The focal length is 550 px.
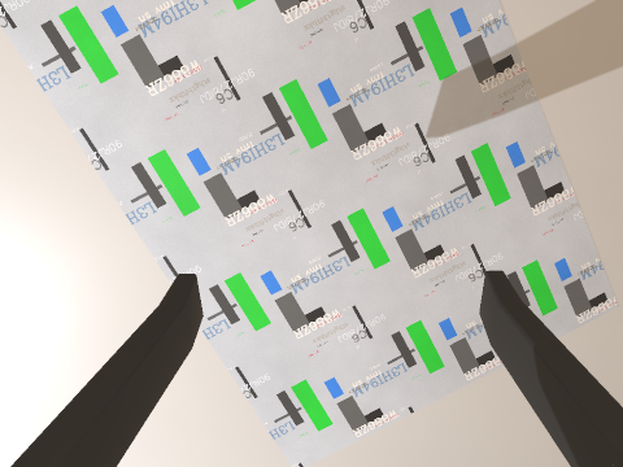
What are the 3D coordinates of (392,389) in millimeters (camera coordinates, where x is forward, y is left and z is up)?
(310, -46, -89)

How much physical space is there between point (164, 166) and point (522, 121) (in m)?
0.181

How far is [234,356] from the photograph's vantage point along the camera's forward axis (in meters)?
0.300

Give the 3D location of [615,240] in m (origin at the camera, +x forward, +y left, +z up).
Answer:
(0.293, -0.169, -0.004)

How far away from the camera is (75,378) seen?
299 mm

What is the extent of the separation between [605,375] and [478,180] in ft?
0.480

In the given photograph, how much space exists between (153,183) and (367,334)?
0.449ft

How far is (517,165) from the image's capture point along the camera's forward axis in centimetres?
28.0

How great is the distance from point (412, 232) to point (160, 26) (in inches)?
6.19

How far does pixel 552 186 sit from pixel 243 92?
0.547 ft

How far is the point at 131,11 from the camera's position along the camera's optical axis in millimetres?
254

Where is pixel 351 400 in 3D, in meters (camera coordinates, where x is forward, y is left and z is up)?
(0.311, -0.023, -0.095)

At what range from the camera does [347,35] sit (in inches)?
10.23

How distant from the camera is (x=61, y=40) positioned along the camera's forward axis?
0.256 metres

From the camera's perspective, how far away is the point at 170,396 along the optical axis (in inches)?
12.00

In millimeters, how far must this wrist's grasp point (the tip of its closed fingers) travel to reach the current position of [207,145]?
115

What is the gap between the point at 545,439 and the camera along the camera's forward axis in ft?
1.064

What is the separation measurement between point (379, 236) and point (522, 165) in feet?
0.274

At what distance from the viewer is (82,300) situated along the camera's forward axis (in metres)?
0.288
